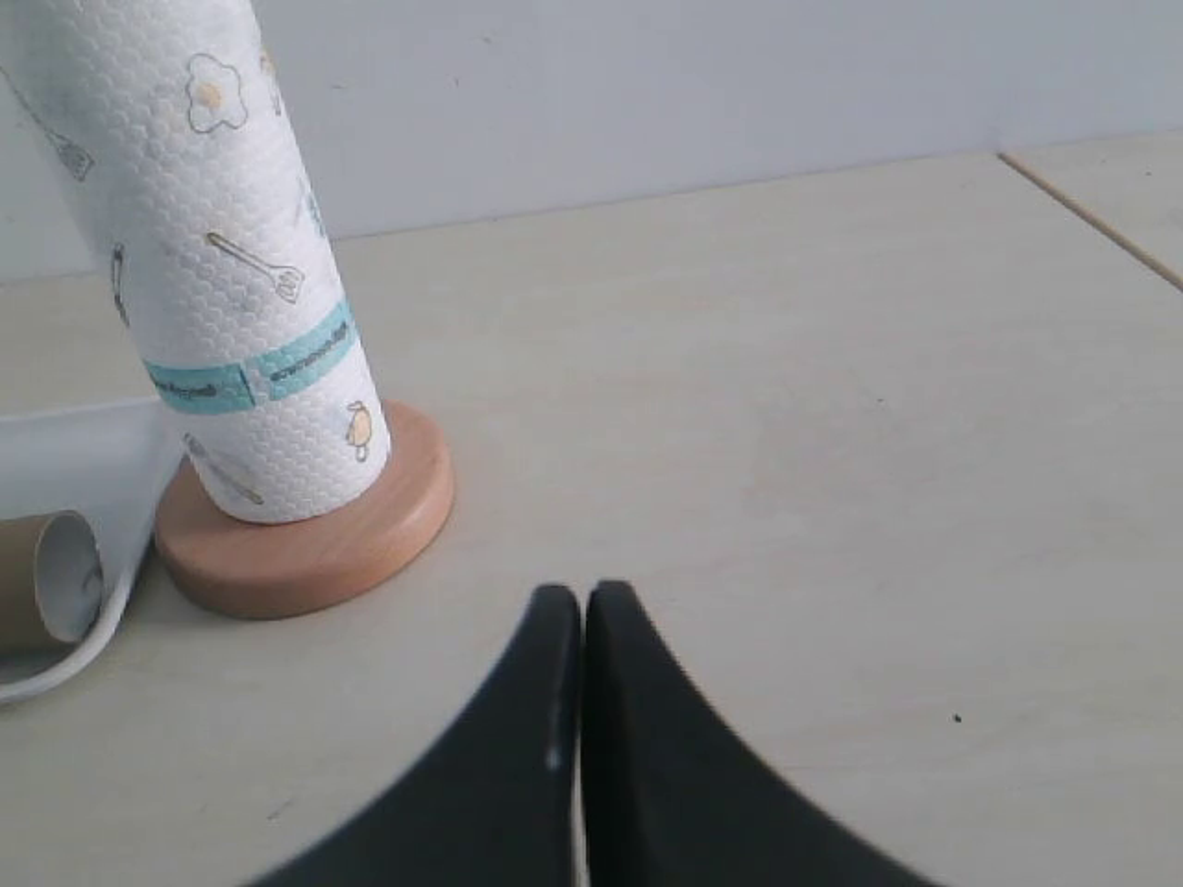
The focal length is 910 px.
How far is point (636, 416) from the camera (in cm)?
45.4
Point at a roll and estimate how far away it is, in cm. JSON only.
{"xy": [154, 106], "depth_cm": 26.5}
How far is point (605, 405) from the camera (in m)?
0.464
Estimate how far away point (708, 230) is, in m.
0.627
